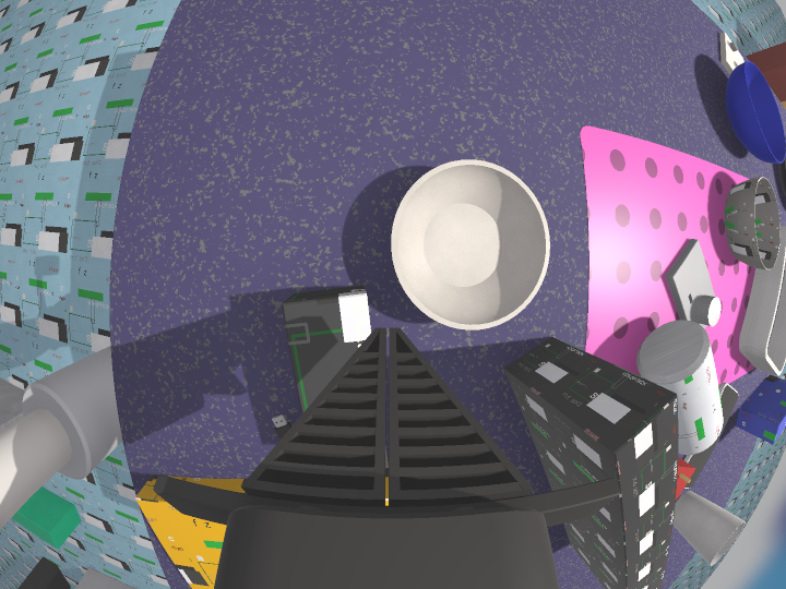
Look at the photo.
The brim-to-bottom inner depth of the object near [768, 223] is 4 cm.
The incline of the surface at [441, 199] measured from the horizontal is 40 deg.
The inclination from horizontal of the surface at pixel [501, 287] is 43 deg.
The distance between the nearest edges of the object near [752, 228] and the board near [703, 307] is 7 cm.
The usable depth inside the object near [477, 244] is 2 cm.
